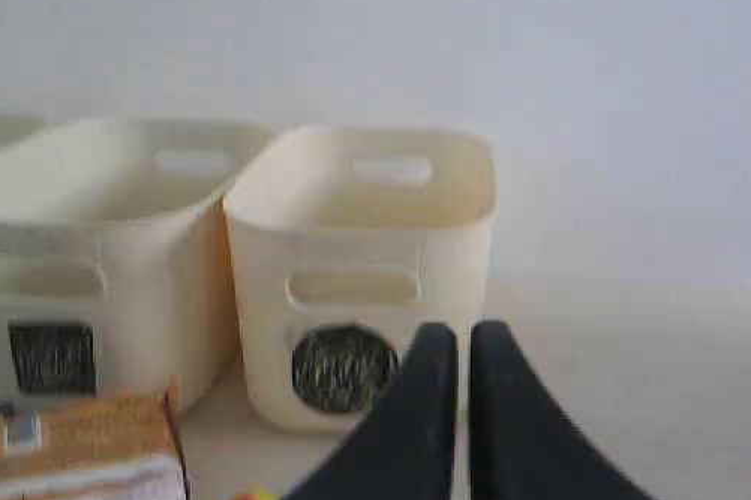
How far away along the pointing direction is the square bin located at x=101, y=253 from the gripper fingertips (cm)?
~28.6 centimetres
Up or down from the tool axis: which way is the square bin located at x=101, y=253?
down
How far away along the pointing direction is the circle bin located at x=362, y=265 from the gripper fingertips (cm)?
~29.0 centimetres
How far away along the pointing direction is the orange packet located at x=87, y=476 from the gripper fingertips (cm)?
~19.0 centimetres
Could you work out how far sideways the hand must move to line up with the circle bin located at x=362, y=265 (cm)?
left by 6.2 centimetres
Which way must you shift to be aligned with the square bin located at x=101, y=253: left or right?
left
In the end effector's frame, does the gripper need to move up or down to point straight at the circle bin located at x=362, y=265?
down
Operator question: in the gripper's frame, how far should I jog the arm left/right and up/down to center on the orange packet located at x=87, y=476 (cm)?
left by 18.5 centimetres, then down by 19.3 centimetres
